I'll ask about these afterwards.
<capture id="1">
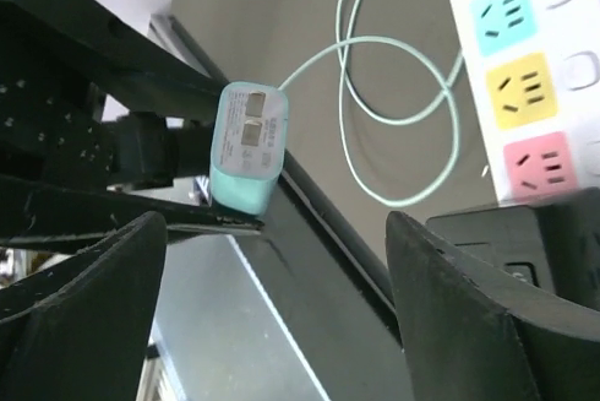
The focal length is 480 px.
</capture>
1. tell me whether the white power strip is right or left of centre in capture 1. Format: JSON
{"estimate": "right"}
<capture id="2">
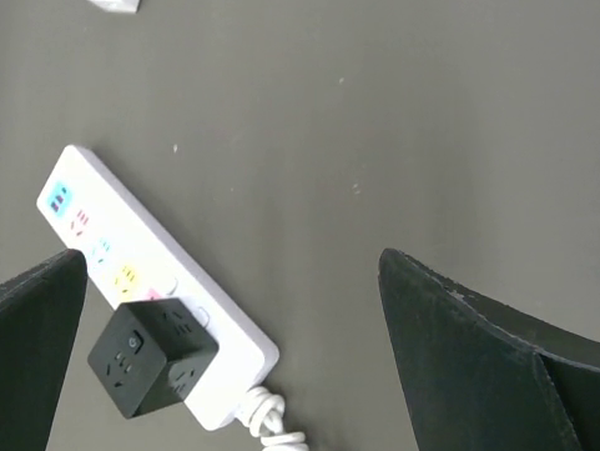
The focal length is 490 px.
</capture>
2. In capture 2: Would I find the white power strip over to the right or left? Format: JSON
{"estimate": "left"}
